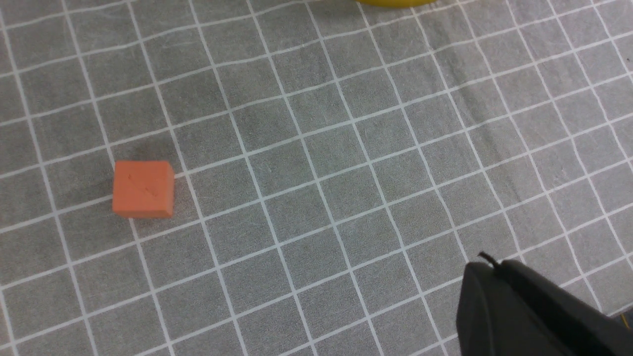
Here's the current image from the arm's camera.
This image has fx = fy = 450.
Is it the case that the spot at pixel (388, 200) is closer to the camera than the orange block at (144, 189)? no
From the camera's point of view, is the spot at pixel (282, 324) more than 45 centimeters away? no
